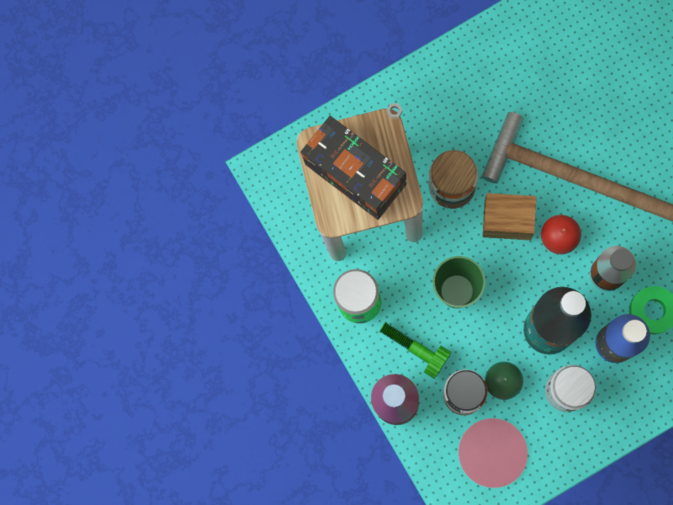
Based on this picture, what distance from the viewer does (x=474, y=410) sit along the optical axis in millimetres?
1715

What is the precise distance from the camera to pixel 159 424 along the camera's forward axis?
8.503ft

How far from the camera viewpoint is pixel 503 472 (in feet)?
5.85

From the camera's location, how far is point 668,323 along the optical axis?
1790 millimetres

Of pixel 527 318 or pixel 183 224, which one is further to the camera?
pixel 183 224

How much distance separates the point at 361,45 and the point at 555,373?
1199 mm

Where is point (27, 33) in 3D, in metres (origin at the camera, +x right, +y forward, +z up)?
(-0.711, 2.770, 0.504)

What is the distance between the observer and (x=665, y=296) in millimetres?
1798

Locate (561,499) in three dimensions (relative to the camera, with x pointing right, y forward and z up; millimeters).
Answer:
(468, 2507, -514)

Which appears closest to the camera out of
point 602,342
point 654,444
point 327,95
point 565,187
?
point 602,342

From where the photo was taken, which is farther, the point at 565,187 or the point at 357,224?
the point at 565,187

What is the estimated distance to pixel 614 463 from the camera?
8.243ft

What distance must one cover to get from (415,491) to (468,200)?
0.90m

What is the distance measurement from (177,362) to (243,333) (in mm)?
155

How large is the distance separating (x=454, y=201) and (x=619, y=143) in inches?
11.10

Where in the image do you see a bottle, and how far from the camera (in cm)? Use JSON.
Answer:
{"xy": [612, 268], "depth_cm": 171.2}

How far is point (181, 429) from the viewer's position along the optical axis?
258.7cm

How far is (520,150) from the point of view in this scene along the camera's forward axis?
72.65 inches
